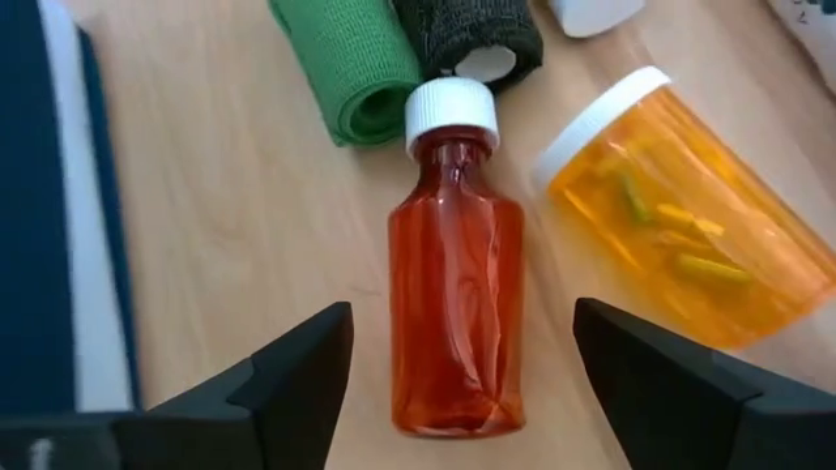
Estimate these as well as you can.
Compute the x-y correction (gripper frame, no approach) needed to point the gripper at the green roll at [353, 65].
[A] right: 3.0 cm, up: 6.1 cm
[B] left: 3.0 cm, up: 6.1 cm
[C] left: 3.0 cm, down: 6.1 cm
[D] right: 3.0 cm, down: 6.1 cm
B
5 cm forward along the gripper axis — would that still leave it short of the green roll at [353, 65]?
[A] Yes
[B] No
B
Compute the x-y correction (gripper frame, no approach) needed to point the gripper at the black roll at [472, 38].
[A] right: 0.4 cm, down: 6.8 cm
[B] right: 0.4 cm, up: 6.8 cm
B
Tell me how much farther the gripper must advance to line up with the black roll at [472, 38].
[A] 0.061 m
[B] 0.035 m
B
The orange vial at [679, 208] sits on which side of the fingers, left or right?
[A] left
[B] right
B
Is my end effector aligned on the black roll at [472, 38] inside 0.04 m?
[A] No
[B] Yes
A
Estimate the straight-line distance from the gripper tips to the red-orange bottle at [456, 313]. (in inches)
0.2 in
